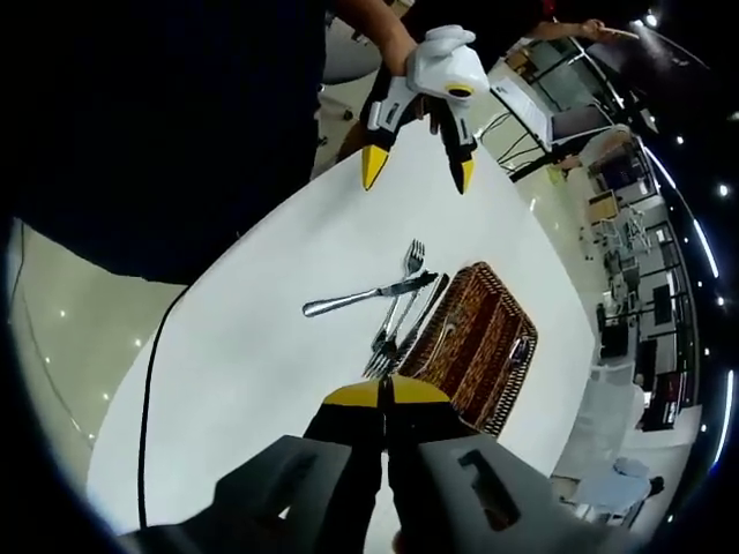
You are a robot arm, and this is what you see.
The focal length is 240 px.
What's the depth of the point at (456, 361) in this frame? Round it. 39 centimeters
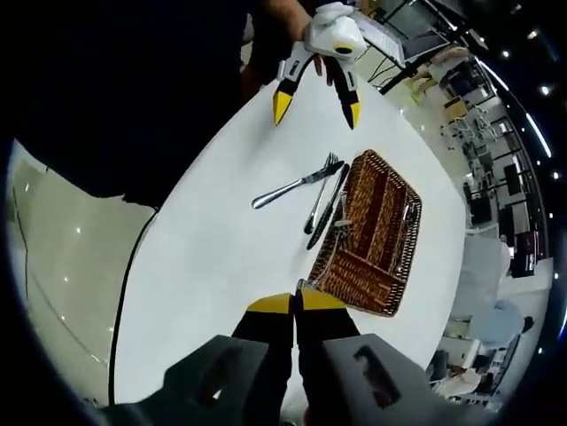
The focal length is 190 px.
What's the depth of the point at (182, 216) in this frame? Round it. 29 centimeters
